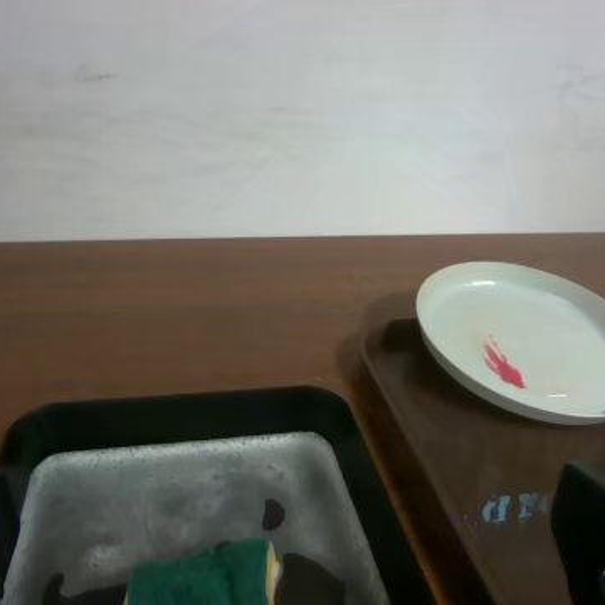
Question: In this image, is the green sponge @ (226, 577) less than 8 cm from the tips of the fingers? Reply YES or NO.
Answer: NO

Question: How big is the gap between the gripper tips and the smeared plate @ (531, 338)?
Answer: 41.4 cm

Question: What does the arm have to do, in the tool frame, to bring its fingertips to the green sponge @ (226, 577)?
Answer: 2.6 cm left; 13.3 cm down; 8.5 cm forward

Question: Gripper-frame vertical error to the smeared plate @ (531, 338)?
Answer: 15.5 cm down

